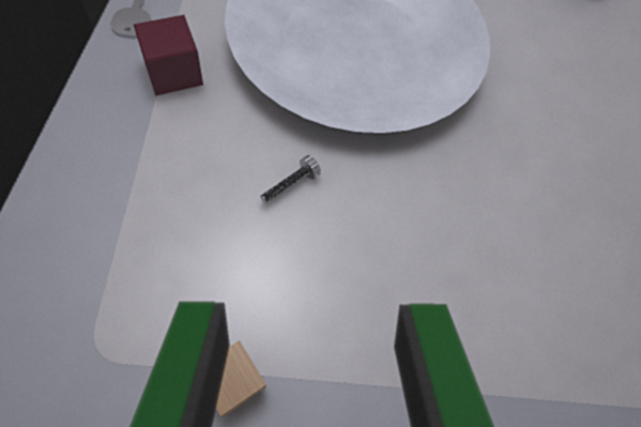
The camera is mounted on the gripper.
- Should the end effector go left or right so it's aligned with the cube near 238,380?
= left
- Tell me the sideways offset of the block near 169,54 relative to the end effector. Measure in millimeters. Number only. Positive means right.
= -87
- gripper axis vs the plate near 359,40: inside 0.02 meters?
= No.
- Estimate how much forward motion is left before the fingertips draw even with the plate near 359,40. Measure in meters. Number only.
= 0.274
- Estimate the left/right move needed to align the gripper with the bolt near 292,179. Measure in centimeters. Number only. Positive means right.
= -1.1
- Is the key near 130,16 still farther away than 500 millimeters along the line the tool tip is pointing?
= No.
